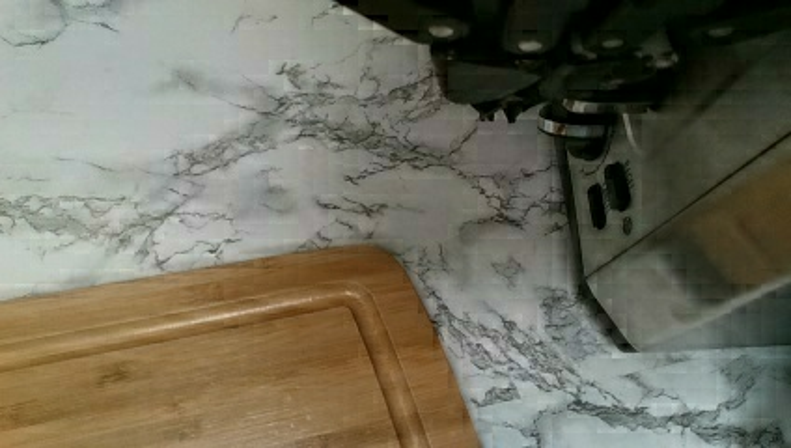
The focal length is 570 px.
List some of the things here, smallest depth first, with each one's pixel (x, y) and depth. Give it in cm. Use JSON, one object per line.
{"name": "stainless steel toaster", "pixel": [681, 219], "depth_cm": 15.8}
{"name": "wooden cutting board", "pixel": [336, 346], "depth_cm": 20.5}

